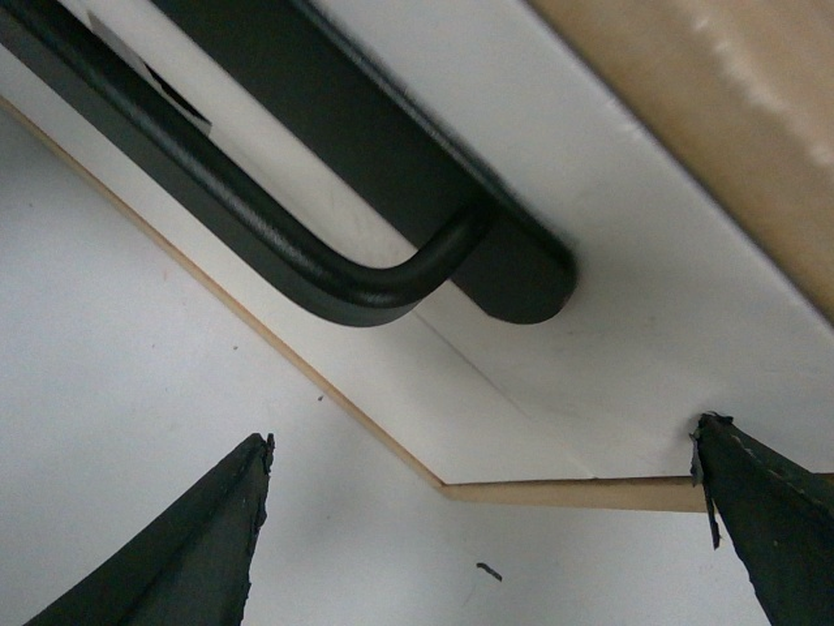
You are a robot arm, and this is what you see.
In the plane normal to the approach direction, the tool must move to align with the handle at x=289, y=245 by 2.6 centimeters to the left and 4.1 centimeters up.
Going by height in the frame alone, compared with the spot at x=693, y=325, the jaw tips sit lower.
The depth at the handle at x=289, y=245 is 7.6 centimeters.
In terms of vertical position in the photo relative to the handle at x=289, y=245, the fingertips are further down.
